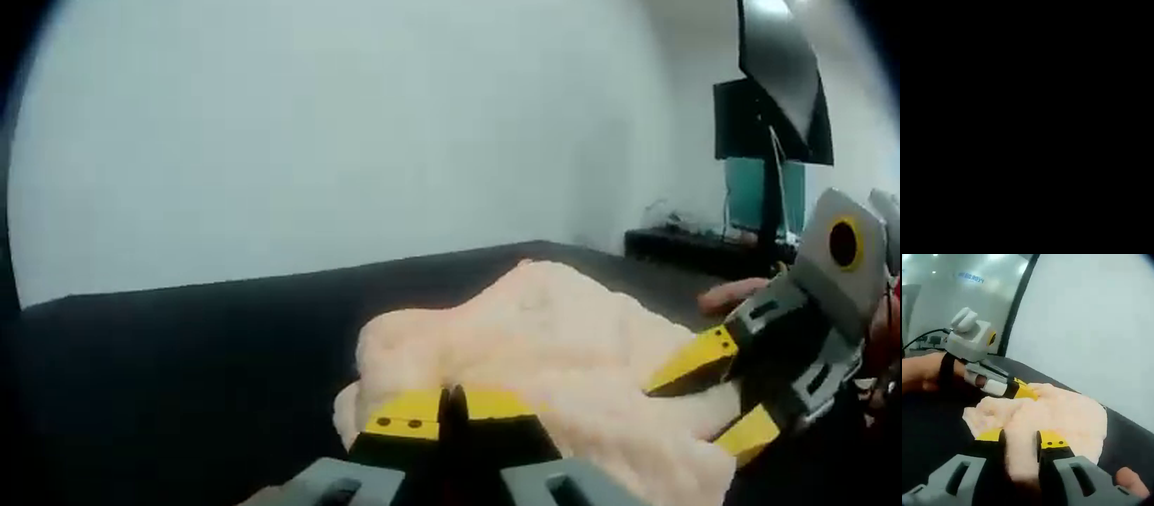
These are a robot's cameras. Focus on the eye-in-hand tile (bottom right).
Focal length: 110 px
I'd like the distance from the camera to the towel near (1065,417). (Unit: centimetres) around 14.2 cm
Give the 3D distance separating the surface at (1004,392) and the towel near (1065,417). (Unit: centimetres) around 9.2 cm
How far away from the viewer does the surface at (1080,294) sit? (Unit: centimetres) around 42.3 cm
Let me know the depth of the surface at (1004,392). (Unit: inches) around 6.1 in
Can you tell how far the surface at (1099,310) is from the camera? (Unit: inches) around 14.8 in
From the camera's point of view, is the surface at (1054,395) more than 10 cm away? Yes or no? yes
